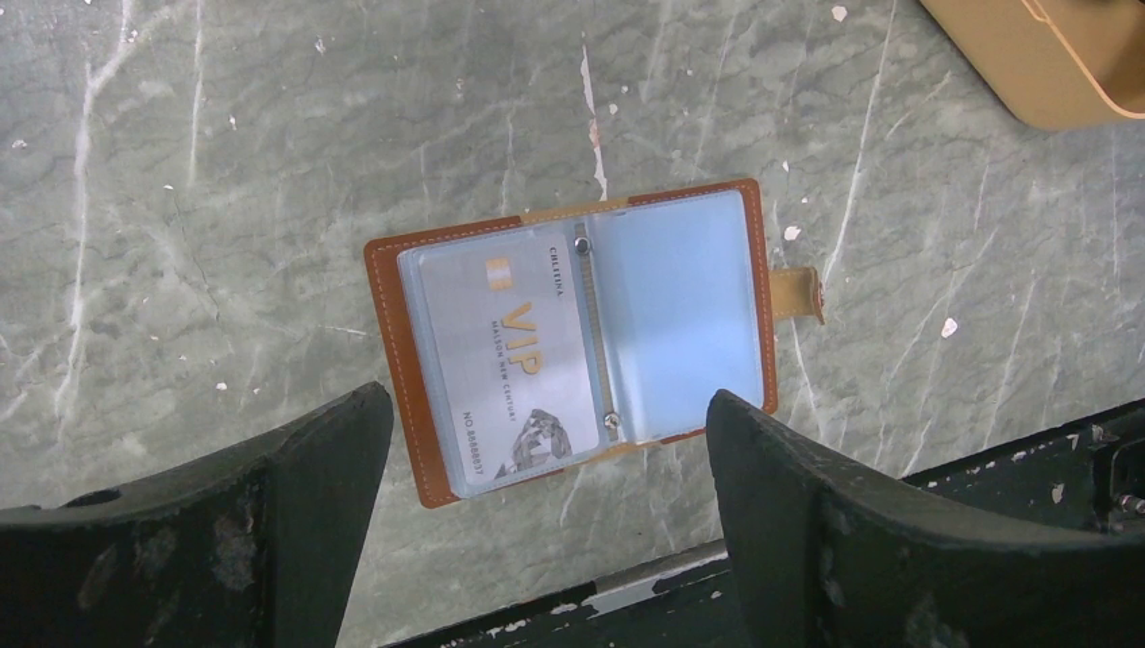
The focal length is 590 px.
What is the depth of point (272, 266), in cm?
20.1
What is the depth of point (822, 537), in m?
0.08
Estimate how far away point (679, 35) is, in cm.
22.9
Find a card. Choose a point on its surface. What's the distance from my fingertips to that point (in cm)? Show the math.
Where the fingertips would meet: pixel (546, 396), depth ≈ 14.9 cm
Card: pixel (507, 324), depth ≈ 21.4 cm
Forward = object depth - fingertip depth = 21.4 - 14.9 = 6.5 cm
Right of the fingertips ≈ -1.7 cm
Down from the fingertips ≈ -1.9 cm
Straight-line distance = sqrt(forward^2 + right^2 + down^2) = sqrt(6.5^2 + (-1.7)^2 + (-1.9)^2) = 7.0 cm
